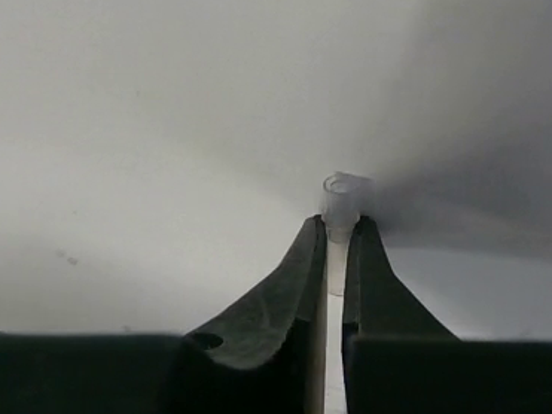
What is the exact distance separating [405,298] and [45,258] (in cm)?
18.4

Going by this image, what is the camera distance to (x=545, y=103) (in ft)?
0.336

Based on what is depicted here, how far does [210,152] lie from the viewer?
0.509 ft

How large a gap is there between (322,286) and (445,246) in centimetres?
5.1

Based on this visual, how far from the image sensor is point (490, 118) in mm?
110

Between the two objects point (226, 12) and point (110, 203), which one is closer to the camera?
point (226, 12)

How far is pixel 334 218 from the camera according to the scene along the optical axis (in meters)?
0.142

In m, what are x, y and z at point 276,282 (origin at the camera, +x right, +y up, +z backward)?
(0.000, -0.013, -0.102)

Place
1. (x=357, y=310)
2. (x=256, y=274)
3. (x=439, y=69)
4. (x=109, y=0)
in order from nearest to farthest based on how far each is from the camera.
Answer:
(x=357, y=310) < (x=439, y=69) < (x=109, y=0) < (x=256, y=274)

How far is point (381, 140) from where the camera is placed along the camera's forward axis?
127 mm

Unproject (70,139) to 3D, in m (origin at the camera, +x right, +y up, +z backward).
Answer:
(-0.059, 0.020, -0.180)

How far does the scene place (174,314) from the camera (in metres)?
0.225

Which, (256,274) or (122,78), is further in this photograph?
(256,274)

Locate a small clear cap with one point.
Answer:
(347, 188)

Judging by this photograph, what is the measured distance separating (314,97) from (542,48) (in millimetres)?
50

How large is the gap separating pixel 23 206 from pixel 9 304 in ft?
0.290

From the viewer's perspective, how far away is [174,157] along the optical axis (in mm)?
163

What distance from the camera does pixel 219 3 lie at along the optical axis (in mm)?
123
